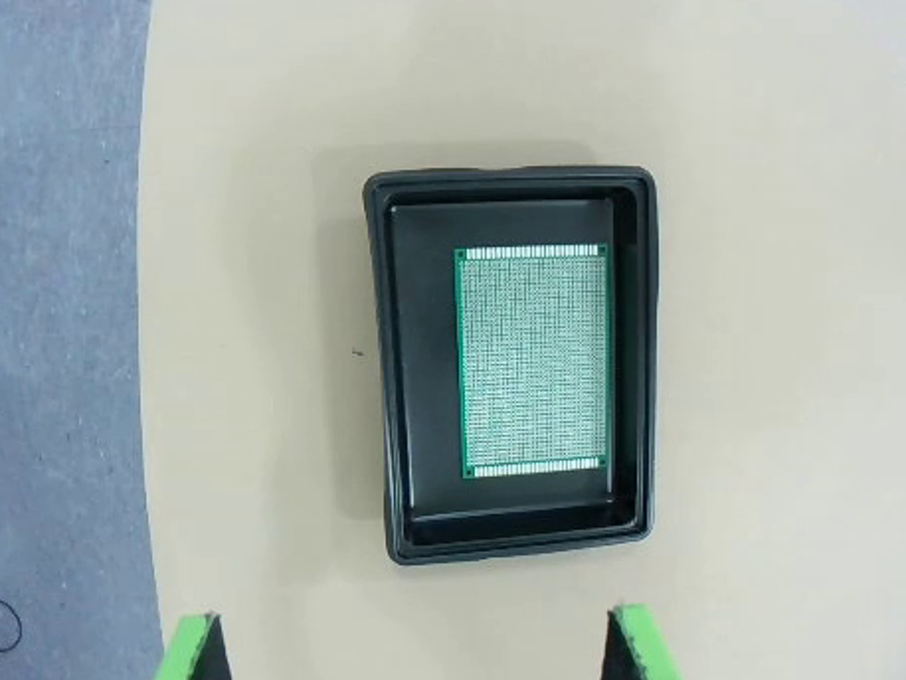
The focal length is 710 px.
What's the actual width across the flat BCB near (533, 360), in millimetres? 79 mm
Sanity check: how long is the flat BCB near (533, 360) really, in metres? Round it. 0.12 m
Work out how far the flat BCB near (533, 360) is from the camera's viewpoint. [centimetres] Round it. 36 cm
